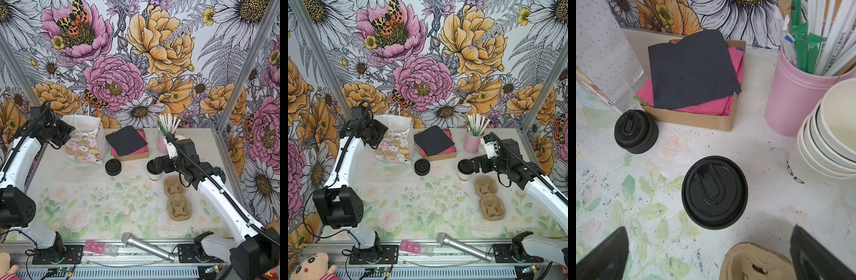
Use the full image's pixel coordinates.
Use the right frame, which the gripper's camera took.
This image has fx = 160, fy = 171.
How far in front of the tool tip does the cardboard box at (x=697, y=119) sit along the gripper's pointing direction, ignoring sideways offset?
1) 18.5 cm
2) 27.5 cm
3) 12.4 cm
4) 8.4 cm
2
Could you tell me how far to the left or right the cardboard box at (x=697, y=119) is from the fingers?
1) left 2.9 cm
2) right 2.9 cm
1
